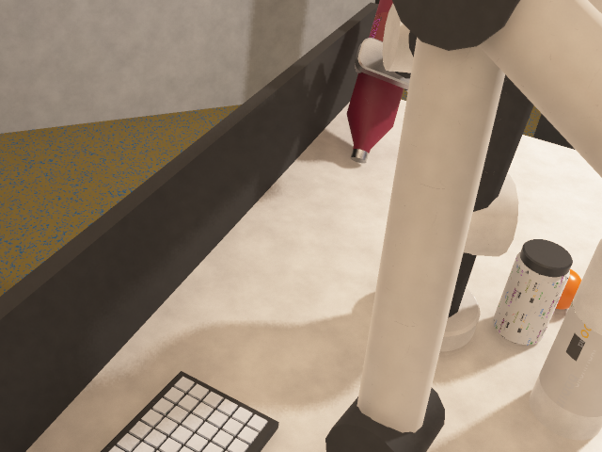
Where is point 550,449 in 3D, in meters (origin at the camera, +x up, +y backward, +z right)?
(-0.254, -0.811, 0.284)

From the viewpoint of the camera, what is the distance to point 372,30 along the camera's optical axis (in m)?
1.310

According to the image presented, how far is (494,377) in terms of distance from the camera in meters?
0.895

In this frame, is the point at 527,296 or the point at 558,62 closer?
the point at 558,62

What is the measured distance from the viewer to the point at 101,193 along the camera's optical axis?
8.638ft

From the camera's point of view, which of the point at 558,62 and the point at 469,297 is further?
the point at 469,297

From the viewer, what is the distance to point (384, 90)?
1.265m

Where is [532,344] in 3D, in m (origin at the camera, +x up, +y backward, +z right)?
(-0.157, -0.946, 0.308)

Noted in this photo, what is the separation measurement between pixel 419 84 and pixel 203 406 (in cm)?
45.9

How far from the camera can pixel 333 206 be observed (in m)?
1.171

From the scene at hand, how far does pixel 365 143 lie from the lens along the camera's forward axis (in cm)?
127.5

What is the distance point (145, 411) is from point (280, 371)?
17.0cm

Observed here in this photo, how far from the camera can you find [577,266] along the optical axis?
1.122m

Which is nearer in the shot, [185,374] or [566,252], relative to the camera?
[185,374]

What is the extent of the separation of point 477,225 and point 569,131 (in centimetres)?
42.4

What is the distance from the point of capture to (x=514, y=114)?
74.2 centimetres

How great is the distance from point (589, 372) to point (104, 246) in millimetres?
533
